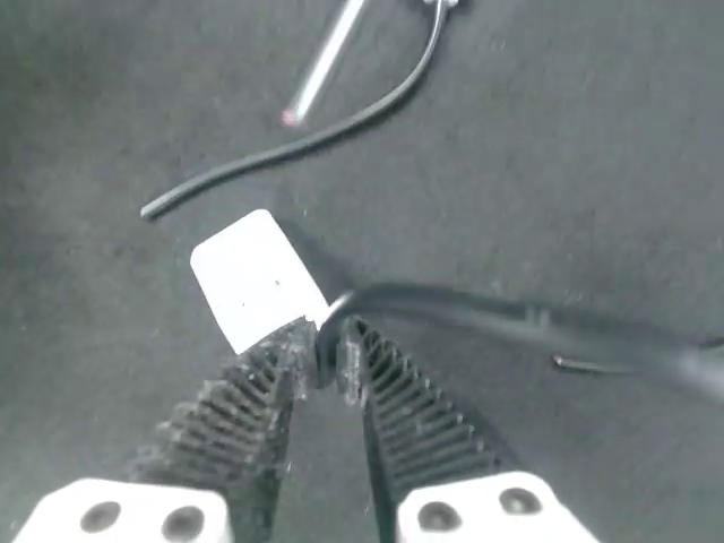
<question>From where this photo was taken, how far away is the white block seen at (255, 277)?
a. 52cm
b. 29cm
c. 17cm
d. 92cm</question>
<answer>c</answer>
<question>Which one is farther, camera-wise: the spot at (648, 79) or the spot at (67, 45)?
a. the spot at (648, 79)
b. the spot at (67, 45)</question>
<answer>a</answer>
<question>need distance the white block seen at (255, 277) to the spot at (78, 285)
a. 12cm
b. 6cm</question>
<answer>b</answer>
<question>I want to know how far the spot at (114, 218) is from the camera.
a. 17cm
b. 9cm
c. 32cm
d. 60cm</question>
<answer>a</answer>
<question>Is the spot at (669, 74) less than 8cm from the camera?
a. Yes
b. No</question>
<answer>b</answer>
